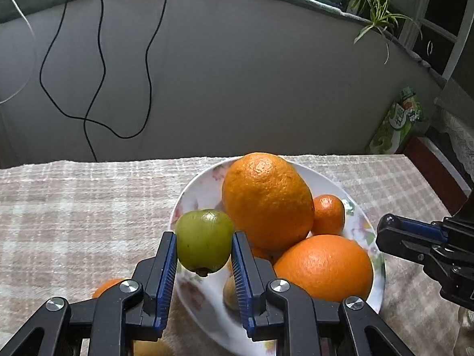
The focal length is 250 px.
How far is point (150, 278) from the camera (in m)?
0.084
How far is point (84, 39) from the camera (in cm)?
34.7
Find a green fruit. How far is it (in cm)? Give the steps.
Pixel: (204, 241)
Opposite edges: (201, 209), (209, 273)
Apparent span = sqrt((209 - 201)^2 + (273 - 209)^2) = 64 px
True span: about 3.2 cm
Distance from the camera = focal length * true span / apparent span = 250 * 3.2 / 64 = 12.5 cm
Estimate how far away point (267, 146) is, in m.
0.681
